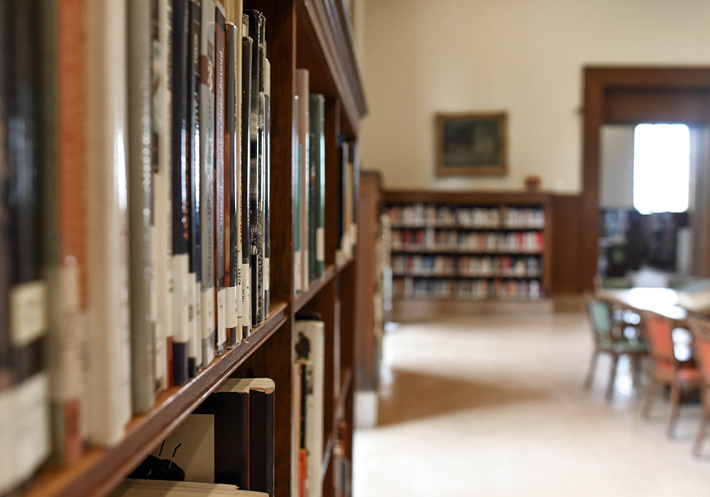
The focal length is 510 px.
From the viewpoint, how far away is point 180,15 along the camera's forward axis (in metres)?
0.40

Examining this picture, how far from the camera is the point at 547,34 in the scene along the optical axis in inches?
365

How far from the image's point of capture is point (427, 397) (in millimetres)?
4453

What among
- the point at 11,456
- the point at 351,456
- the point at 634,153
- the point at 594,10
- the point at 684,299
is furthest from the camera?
the point at 634,153

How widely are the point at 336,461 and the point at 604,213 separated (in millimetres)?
13610

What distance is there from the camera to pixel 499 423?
3871 millimetres

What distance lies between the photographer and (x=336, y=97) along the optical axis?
1463 mm

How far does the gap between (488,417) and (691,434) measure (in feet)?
4.61

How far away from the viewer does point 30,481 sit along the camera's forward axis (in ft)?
0.86

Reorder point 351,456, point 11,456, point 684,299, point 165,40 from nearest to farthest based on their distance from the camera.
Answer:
point 11,456, point 165,40, point 351,456, point 684,299

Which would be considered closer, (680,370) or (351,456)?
(351,456)

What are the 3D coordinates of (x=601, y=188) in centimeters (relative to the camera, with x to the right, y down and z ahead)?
(660, -161, 1377)

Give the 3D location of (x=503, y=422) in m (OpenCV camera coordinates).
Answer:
(1.12, 1.31, 3.90)

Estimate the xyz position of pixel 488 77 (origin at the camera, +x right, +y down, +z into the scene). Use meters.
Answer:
(2.44, -3.11, 9.37)

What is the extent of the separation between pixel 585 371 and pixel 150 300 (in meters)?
5.61

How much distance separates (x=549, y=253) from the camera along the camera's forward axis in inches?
338

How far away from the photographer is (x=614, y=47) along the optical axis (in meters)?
9.30

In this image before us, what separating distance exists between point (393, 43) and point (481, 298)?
4.86 meters

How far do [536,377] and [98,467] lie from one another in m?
5.21

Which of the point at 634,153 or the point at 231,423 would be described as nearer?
the point at 231,423

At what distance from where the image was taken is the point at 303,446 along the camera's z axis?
1154mm

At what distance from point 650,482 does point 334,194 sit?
9.16 feet

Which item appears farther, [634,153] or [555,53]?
[634,153]
